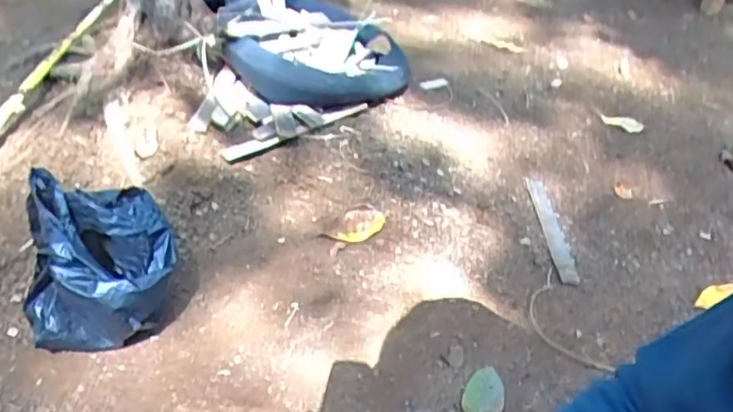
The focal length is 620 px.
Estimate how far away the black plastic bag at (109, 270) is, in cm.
68.8
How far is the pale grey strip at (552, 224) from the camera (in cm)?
95.6
